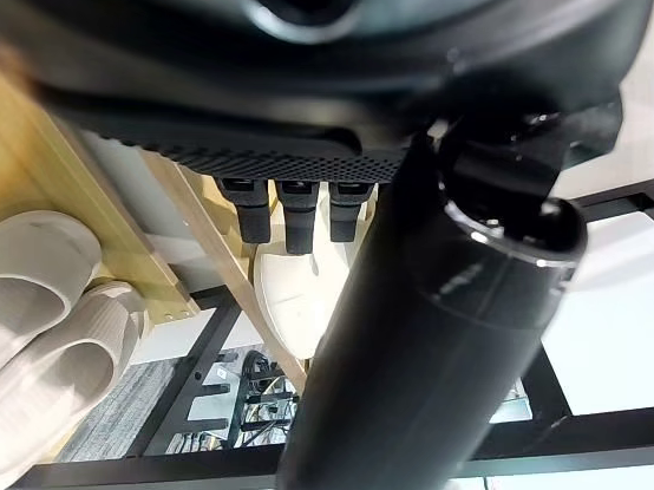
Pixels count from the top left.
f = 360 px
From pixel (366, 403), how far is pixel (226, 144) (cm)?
It comes to 5.2cm.

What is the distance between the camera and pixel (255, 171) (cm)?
I'd estimate 8.3cm.

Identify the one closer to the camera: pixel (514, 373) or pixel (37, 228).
Pixel (514, 373), it seems.

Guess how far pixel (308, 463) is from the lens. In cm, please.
I'd estimate 7.9cm.

